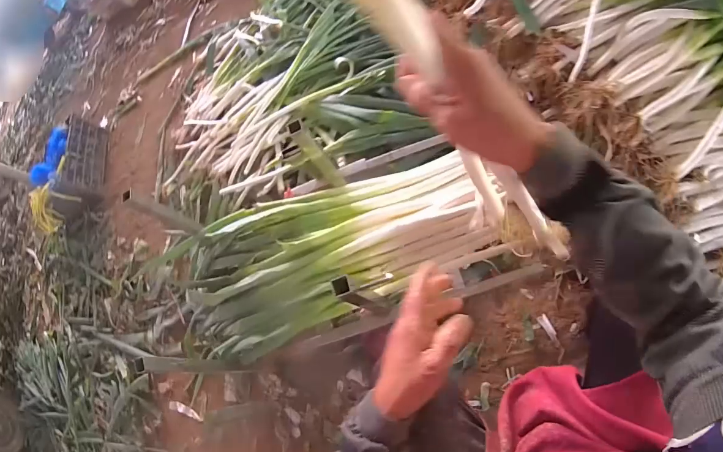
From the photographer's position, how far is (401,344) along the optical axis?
329 mm

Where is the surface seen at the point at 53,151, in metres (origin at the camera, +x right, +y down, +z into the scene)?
(-1.342, -0.376, 1.223)

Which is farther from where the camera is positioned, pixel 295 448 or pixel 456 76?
pixel 295 448

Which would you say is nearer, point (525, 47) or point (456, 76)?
point (456, 76)

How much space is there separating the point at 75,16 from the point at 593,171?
3967mm

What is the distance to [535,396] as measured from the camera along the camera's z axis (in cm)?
50.8

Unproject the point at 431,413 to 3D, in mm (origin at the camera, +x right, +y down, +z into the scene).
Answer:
(82, 213, 389)

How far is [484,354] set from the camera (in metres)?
0.78

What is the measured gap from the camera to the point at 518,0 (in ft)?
2.35

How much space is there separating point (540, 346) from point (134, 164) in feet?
5.13

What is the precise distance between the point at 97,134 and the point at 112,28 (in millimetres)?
1068

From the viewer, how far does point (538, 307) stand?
765mm

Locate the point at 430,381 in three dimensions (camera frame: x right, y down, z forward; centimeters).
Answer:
(6.2, 13.6, 30.7)

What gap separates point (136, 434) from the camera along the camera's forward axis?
99.0cm

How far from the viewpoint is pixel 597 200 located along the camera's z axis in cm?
22.0

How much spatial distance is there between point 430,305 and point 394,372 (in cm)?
8.2

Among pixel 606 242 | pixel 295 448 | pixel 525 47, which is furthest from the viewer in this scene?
pixel 295 448

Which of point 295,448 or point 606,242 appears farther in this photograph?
point 295,448

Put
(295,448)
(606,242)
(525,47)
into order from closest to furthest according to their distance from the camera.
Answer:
(606,242) < (525,47) < (295,448)

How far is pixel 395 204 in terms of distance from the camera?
72.0 cm

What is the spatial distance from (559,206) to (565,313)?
629 mm

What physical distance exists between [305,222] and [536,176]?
0.57 metres

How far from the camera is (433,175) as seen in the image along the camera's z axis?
0.75 m
